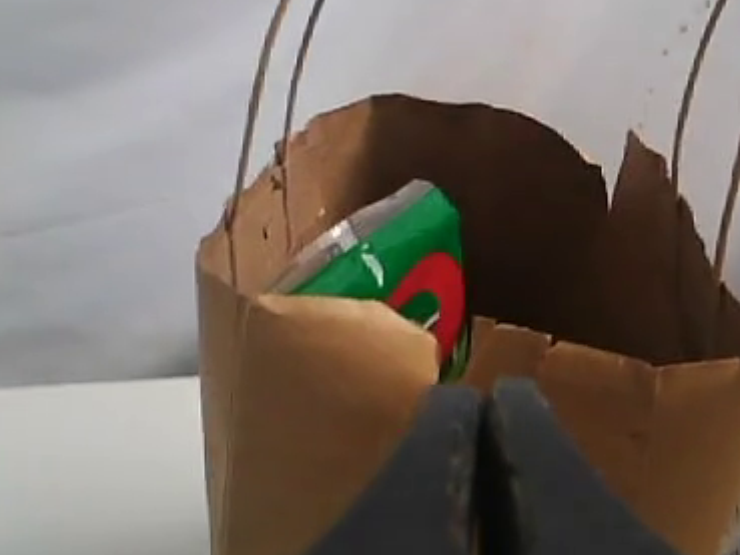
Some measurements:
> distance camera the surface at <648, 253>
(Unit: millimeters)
392 millimeters
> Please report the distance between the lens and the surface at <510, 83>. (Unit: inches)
34.3 inches
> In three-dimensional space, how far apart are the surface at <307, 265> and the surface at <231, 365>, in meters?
0.048 meters
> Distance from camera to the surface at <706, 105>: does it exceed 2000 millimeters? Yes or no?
no
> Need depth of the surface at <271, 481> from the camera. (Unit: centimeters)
30.8 centimeters
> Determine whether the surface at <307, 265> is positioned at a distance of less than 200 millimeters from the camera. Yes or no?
no
